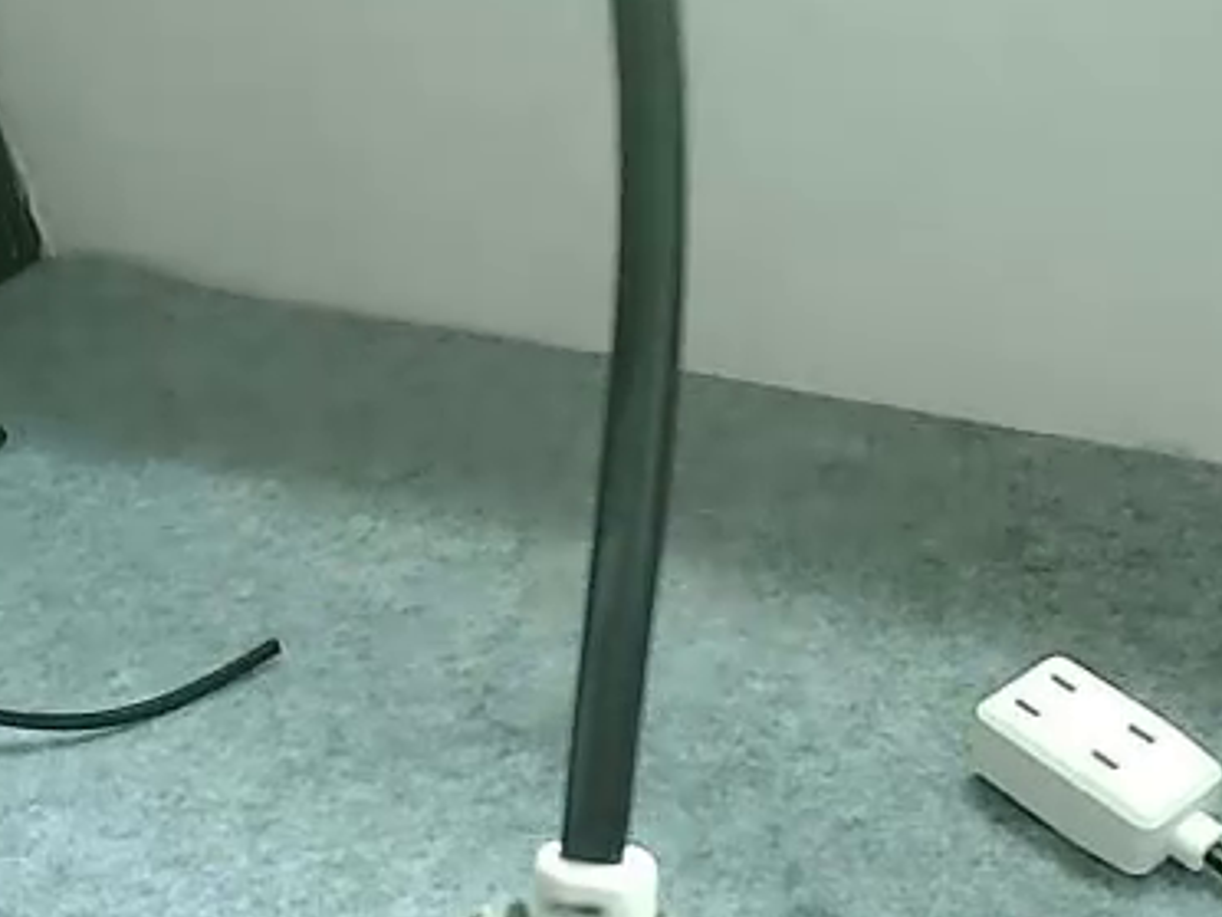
the white plug @ (1062,741) width, estimated:
3.3 cm
the white plug @ (1062,741) len:
5.5 cm
